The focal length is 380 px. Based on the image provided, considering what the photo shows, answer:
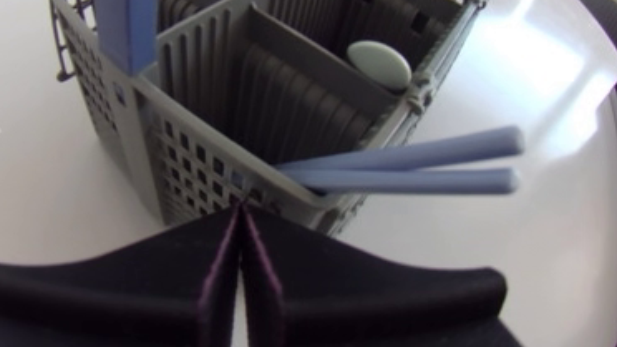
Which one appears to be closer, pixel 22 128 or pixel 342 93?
pixel 342 93

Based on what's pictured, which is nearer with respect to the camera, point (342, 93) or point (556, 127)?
point (342, 93)

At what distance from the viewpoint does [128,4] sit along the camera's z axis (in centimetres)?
8.9

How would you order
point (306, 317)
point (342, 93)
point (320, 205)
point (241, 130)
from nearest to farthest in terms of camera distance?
point (306, 317)
point (320, 205)
point (342, 93)
point (241, 130)

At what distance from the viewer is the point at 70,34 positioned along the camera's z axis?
0.427 feet

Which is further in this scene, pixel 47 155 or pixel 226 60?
pixel 47 155

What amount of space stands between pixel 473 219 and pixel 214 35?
0.208 m

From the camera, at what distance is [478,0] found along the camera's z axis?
181 millimetres

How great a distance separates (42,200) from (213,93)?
126mm

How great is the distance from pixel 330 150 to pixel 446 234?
122mm

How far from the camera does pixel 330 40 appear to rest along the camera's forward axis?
0.741 feet

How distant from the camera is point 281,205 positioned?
108 mm

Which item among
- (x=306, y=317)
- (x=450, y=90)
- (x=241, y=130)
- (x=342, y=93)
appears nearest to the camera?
(x=306, y=317)

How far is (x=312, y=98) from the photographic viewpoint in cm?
15.7

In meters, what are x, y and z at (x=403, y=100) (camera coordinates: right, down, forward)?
(0.035, -0.026, 0.133)

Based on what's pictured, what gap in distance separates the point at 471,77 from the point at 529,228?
0.507 ft

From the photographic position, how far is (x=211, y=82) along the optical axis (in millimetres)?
160

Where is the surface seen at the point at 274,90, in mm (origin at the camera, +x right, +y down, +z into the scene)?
(-15, -37, 163)

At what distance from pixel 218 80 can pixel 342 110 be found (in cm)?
5.8

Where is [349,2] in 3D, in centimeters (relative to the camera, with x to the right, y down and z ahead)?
(2.8, -10.4, 21.6)

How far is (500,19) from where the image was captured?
42.1cm

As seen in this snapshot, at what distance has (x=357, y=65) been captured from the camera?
0.494ft
